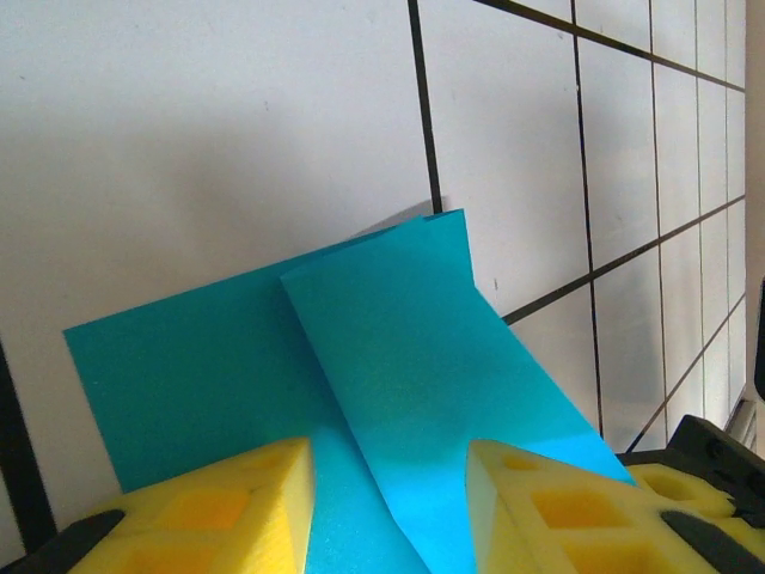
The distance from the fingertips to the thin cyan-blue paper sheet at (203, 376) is 39 millimeters.
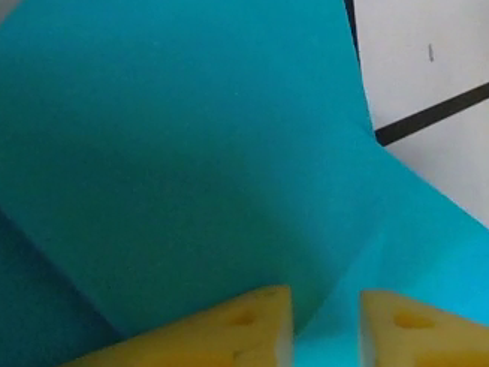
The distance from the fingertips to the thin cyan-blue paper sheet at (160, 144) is 40 millimeters.
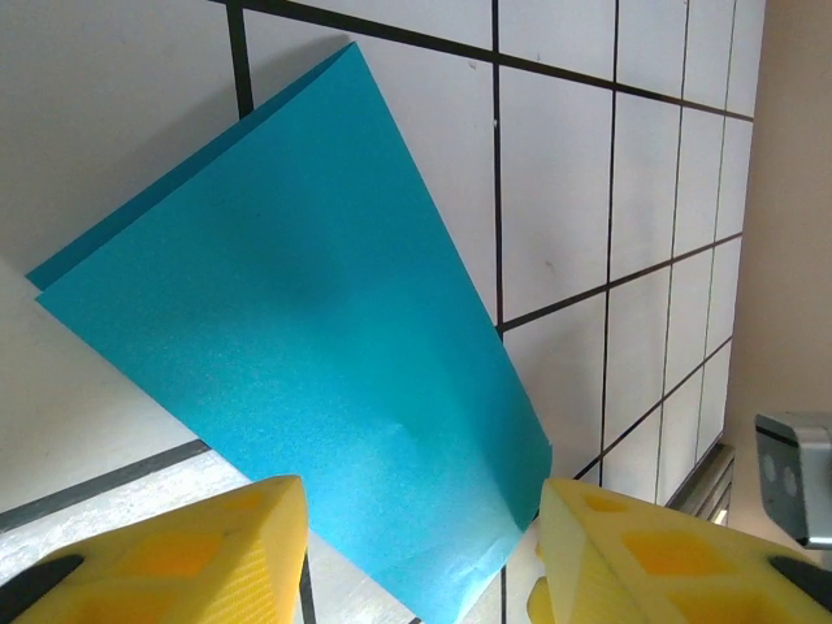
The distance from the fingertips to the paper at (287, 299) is 63 millimeters.
